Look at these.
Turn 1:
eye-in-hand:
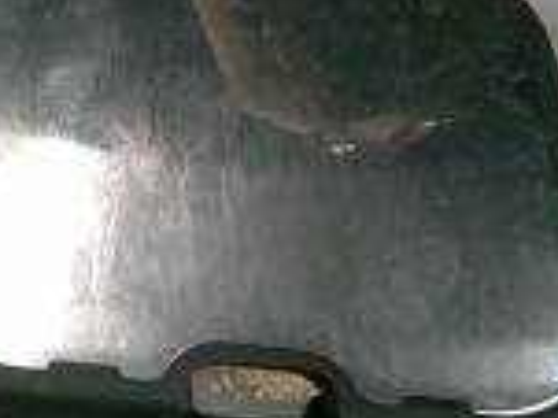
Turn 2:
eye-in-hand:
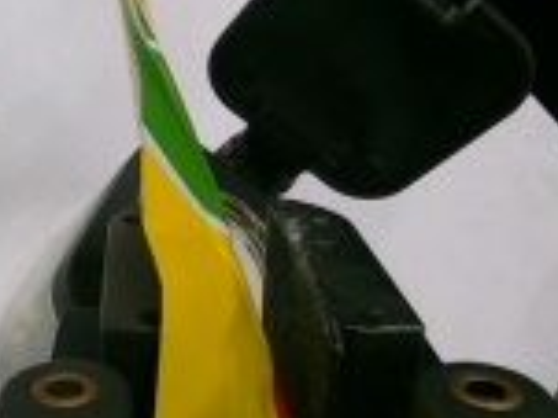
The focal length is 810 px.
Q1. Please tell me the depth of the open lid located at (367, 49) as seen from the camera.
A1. 22.9 cm

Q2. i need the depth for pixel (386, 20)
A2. 22.3 cm

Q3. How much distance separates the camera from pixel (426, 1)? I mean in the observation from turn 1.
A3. 9.9 cm

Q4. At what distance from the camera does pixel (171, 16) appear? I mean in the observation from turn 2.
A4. 37.8 cm

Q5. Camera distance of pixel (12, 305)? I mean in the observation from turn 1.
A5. 6.7 cm

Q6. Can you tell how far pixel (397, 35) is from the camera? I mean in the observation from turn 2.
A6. 22.5 cm

